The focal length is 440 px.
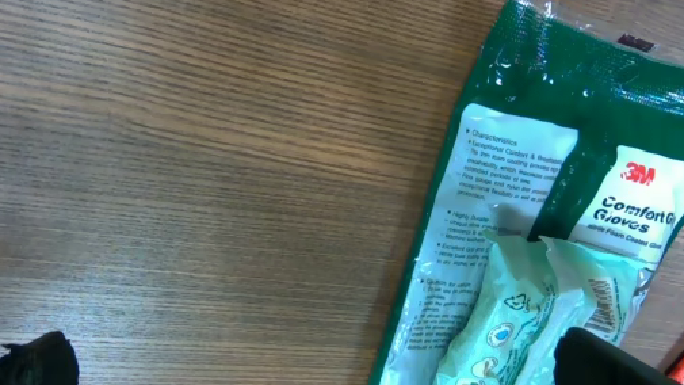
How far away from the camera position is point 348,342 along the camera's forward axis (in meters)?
0.21

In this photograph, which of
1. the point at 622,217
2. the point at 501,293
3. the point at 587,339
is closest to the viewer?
the point at 587,339

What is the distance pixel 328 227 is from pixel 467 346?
79 millimetres

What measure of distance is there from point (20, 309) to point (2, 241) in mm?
32

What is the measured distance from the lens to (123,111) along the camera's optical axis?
0.540 ft

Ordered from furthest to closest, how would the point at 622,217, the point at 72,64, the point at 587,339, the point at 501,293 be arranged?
the point at 622,217
the point at 501,293
the point at 72,64
the point at 587,339

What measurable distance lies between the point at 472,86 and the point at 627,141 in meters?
0.07

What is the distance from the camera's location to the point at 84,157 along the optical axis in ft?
0.55

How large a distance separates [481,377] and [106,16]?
0.683 feet

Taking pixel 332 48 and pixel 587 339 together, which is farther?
pixel 332 48

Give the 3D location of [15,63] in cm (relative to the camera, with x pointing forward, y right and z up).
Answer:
(15.3, -11.7, 4.6)

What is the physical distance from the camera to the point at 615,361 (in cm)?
7.8

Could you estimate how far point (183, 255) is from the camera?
18.6 centimetres

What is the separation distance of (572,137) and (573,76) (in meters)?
0.03

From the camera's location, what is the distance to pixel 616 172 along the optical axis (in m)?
0.19

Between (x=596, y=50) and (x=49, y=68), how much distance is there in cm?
21.3

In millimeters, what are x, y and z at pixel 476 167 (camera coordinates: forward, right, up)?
(186, 56, 10)

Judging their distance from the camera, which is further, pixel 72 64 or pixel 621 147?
pixel 621 147

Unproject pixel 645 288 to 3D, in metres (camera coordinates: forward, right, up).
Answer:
(0.216, 0.147, -0.047)

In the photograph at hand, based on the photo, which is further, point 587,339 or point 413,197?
point 413,197

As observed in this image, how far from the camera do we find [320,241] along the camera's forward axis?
195 mm

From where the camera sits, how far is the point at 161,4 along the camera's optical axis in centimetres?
15.6

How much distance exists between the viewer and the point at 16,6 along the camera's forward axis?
0.15 meters
